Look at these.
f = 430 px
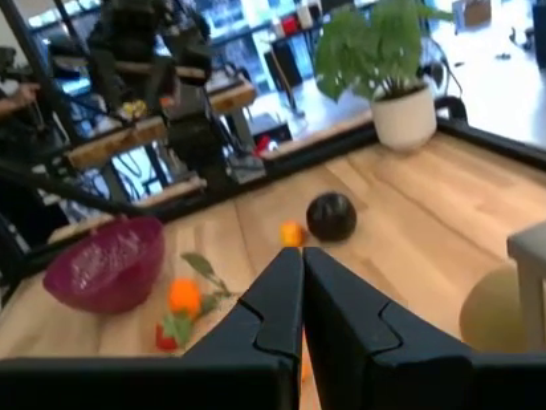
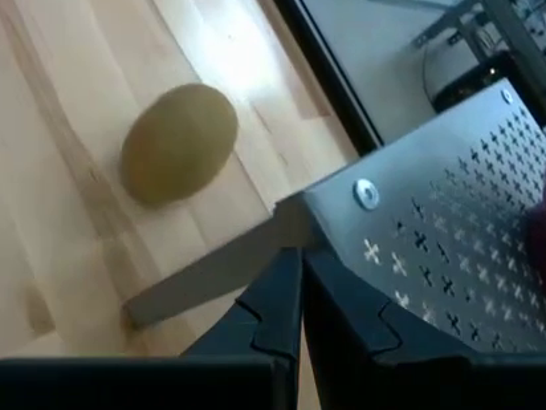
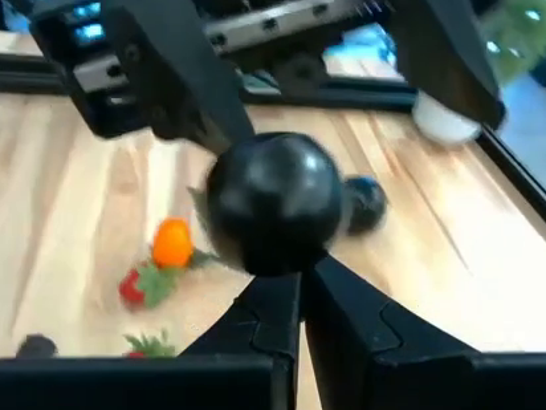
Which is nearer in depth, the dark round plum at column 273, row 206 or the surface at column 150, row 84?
dark round plum at column 273, row 206
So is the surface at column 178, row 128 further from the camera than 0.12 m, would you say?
Yes
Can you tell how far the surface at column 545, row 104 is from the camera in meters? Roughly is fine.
2.86
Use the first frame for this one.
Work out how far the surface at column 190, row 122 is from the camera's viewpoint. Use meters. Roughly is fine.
0.67
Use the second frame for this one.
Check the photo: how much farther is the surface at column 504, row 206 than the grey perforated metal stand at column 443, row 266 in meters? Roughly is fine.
0.05
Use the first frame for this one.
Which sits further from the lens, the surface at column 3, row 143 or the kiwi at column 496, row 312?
surface at column 3, row 143
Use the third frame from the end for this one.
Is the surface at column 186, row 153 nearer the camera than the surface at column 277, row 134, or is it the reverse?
surface at column 186, row 153
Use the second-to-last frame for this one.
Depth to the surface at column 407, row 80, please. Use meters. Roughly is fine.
2.55
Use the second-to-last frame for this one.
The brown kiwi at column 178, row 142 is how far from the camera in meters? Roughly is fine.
0.21
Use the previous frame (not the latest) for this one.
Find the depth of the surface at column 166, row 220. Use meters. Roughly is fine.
0.24
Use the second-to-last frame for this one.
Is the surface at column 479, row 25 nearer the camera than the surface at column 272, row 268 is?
No
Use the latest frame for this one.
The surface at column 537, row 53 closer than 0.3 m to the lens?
No
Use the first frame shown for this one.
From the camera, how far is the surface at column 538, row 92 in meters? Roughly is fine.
2.91
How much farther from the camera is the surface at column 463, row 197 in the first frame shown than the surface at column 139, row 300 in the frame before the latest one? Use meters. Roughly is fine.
0.30
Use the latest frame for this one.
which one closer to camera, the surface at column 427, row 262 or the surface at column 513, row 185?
surface at column 427, row 262
